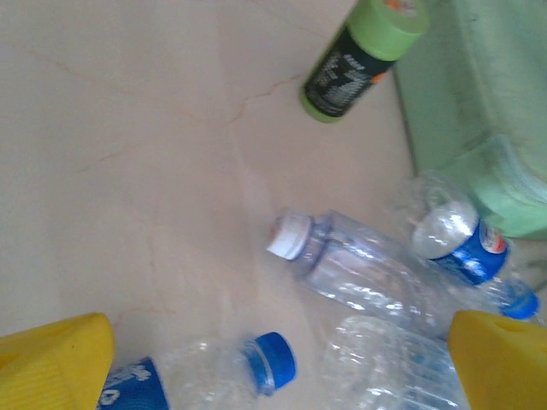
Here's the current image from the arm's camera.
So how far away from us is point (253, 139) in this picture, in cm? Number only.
27.0
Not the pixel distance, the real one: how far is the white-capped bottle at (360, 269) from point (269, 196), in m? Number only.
0.088
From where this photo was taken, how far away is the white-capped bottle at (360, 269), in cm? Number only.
21.0
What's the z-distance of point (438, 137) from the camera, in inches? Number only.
11.7
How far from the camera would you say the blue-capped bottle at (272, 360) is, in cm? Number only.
18.6
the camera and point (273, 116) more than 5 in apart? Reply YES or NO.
YES.
